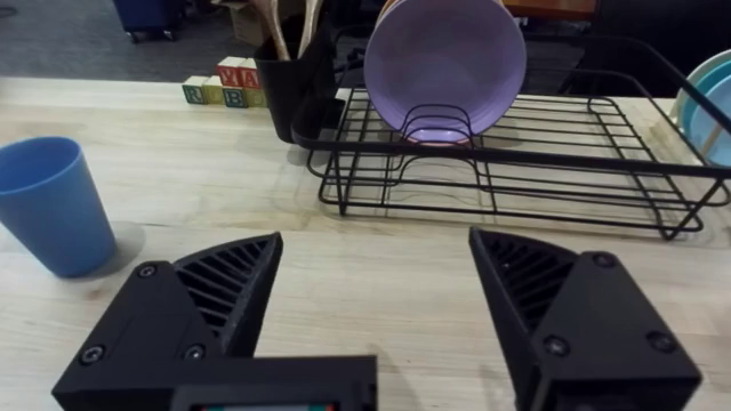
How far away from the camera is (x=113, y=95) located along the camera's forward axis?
0.63 metres

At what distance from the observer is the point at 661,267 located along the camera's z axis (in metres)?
0.37

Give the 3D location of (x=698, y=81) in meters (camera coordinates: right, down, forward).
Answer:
(0.361, -0.130, 0.460)

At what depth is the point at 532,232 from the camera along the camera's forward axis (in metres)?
0.41

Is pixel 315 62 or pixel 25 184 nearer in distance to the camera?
pixel 25 184

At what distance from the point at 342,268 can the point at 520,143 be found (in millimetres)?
298

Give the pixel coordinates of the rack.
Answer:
(515, 160)

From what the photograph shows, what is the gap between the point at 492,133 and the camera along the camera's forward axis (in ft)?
1.80

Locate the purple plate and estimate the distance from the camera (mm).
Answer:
(444,66), 479 mm

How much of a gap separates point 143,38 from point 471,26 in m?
3.76

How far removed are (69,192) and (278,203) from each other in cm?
17.9

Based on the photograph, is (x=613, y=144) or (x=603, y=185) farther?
(x=613, y=144)

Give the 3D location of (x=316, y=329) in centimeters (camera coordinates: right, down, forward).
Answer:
(-4.1, 10.1, 32.3)

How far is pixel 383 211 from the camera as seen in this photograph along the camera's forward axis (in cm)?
42.8

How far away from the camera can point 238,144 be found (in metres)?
0.52

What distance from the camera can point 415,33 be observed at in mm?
459

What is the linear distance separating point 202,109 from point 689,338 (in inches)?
23.75

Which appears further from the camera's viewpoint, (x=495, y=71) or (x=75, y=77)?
(x=75, y=77)

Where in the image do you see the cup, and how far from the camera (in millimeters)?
(56, 206), 311 millimeters

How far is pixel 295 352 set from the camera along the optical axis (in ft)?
1.01
